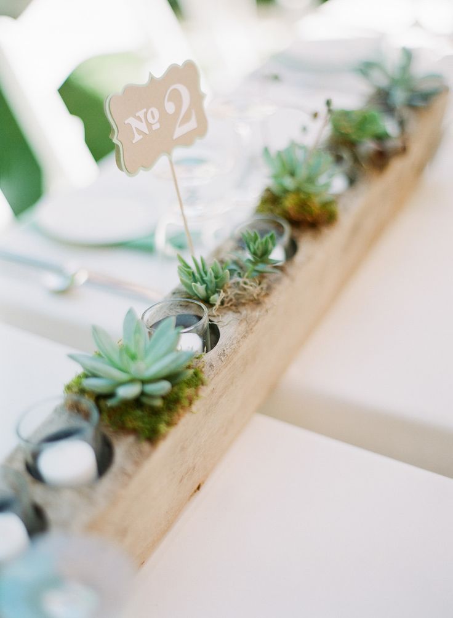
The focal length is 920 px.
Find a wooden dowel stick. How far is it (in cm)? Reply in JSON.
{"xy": [181, 208], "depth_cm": 71.6}
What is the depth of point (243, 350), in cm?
69.0
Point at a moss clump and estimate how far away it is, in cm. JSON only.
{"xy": [143, 412], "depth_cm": 61.7}
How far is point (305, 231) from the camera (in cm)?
81.6
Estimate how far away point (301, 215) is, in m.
0.820
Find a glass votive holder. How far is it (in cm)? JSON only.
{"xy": [63, 442], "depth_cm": 59.2}
